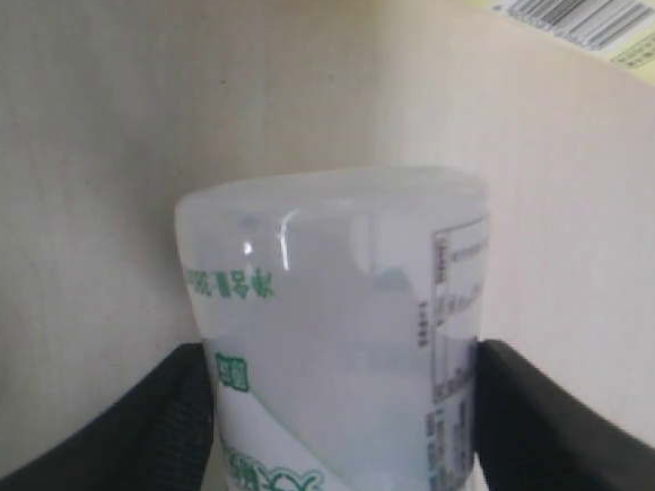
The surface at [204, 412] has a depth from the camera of 11.3 cm.
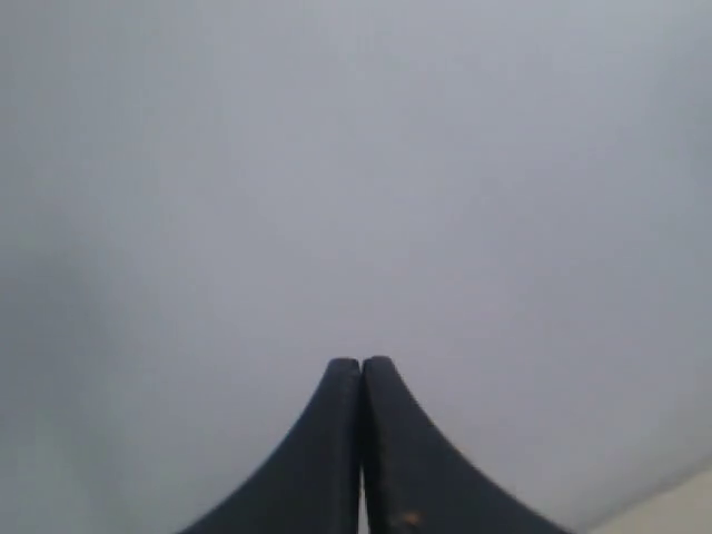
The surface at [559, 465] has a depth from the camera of 63.7 cm.
